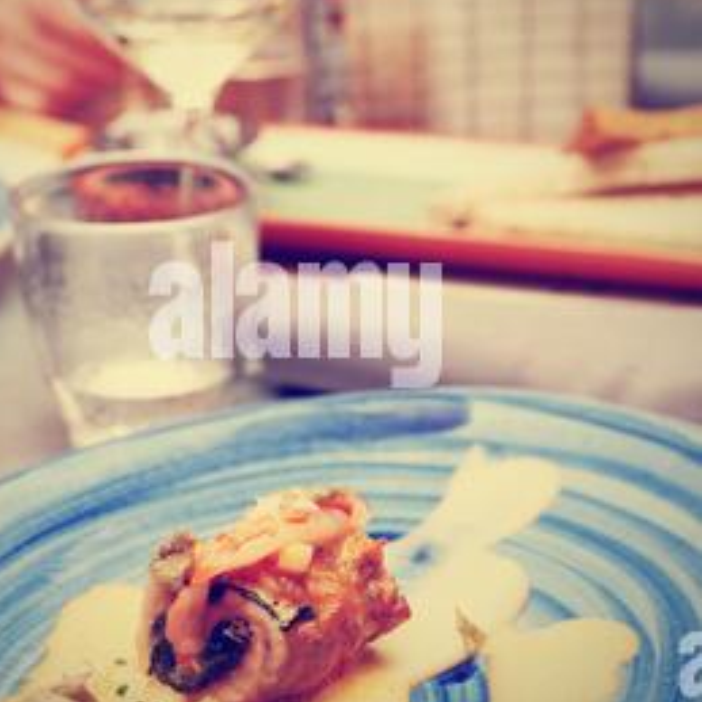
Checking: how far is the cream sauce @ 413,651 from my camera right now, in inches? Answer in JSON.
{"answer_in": 29.3}
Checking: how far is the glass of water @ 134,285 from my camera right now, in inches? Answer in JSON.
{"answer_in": 33.7}
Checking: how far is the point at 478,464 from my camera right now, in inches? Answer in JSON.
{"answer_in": 32.1}
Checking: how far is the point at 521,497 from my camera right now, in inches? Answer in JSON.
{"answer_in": 31.5}
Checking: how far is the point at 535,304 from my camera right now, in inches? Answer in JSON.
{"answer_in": 36.7}
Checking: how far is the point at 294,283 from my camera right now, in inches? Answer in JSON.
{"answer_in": 36.8}
